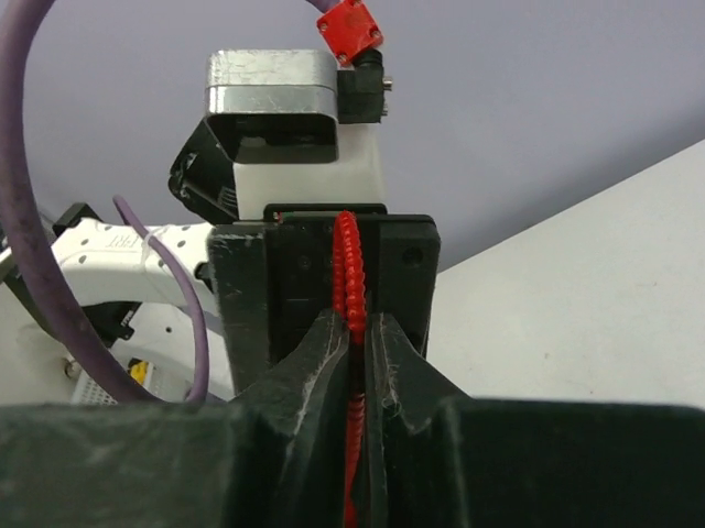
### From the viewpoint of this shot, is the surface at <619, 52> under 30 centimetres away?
No

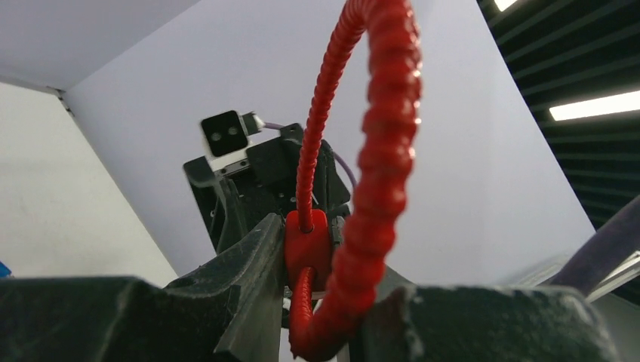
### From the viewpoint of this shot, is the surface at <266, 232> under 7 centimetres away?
No

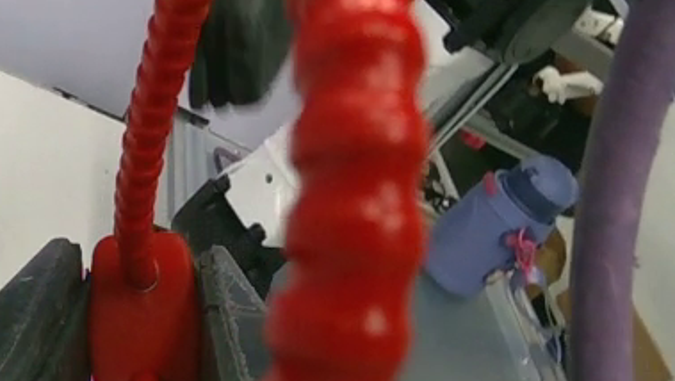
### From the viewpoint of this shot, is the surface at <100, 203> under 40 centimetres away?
No

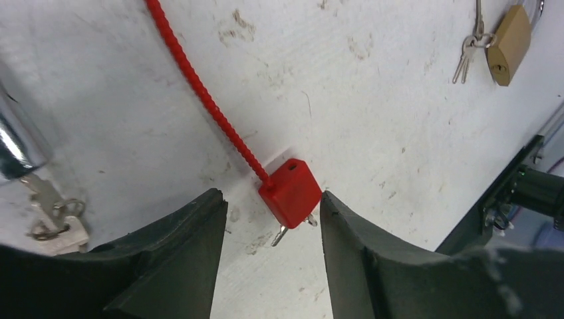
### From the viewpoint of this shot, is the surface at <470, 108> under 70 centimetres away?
Yes

